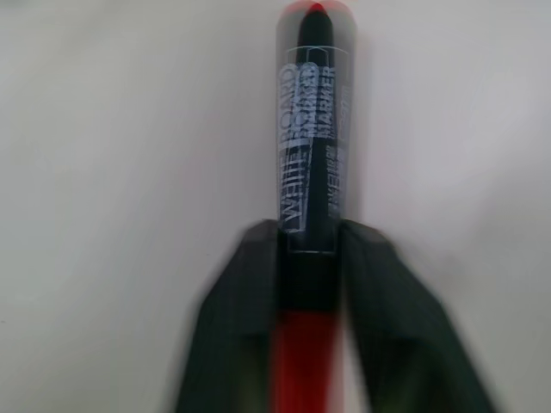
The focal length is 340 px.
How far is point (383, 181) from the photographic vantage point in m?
0.10

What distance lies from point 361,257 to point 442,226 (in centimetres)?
3.6

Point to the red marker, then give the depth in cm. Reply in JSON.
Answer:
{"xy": [312, 164], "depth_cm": 8.7}

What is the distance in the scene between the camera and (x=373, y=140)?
0.10 m

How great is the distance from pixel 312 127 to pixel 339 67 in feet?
0.06

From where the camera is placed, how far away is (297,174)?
0.286ft

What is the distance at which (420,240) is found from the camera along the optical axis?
0.09 meters

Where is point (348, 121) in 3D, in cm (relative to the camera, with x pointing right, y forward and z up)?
(2.2, 9.9, 2.5)

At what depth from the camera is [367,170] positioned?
0.325 feet

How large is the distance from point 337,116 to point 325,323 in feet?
0.17

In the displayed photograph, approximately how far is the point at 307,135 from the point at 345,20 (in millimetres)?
42

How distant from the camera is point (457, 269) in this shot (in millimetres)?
91

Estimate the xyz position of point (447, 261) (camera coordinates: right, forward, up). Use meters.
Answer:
(0.048, 0.092, -0.015)

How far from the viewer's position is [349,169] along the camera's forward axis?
0.10 meters

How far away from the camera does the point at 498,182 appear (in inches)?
3.77
